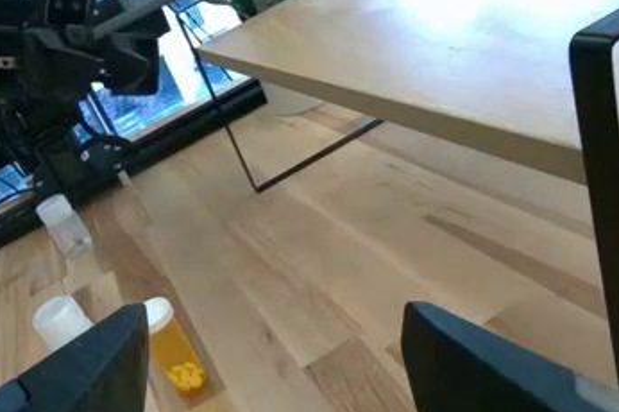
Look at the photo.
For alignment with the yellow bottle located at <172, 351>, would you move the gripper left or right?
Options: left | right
left
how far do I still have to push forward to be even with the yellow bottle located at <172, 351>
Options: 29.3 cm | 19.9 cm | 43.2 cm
19.9 cm
